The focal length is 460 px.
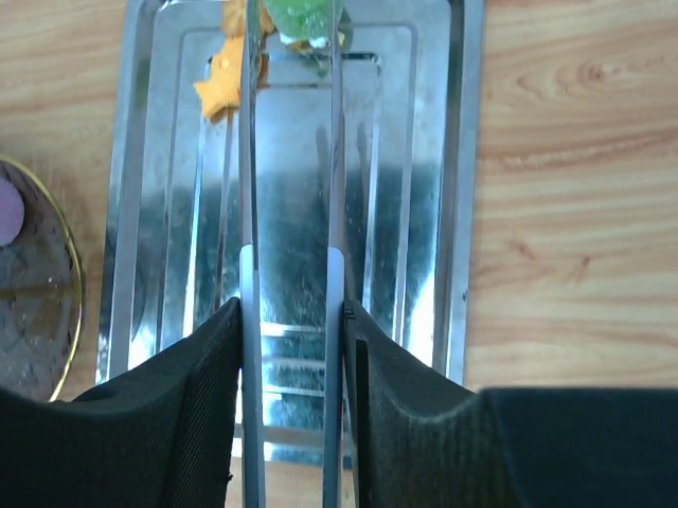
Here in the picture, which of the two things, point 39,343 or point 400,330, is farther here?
point 39,343

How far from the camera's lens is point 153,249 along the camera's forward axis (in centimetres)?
33.3

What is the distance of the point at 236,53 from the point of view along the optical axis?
316mm

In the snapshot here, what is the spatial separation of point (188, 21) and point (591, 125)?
0.968ft

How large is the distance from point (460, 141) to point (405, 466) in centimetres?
27.5

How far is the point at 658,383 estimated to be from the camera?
29.4cm

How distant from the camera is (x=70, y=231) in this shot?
0.313 m

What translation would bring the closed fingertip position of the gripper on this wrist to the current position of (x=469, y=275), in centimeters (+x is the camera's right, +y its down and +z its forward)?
(10.0, -0.5, 15.5)

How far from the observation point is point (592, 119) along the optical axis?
0.303 m

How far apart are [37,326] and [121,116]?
0.175 m

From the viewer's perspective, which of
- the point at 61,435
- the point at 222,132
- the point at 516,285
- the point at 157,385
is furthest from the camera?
the point at 222,132

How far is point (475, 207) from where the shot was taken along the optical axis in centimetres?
30.9

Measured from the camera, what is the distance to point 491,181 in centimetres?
30.9

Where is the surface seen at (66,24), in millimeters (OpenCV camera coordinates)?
(-219, -184, 349)

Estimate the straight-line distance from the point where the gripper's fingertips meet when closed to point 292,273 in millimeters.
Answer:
174

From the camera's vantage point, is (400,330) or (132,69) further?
(132,69)

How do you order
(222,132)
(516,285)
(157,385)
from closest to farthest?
(157,385) → (516,285) → (222,132)

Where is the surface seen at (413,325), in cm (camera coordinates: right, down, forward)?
(5.0, 4.8, 31.0)

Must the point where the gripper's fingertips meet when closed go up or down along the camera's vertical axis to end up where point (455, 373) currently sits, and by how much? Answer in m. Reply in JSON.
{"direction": "down", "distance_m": 0.058}

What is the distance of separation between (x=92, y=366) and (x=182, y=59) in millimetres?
243

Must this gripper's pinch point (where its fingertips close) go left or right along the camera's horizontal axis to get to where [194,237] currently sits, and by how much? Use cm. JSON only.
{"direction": "left", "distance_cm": 9.2}

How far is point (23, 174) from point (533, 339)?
371mm

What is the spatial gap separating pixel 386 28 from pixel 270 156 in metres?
0.121

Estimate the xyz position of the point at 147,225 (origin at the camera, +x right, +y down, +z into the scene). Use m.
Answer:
(-0.144, -0.021, 0.334)

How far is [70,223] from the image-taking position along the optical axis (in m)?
0.343

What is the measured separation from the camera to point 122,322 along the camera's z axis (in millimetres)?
330
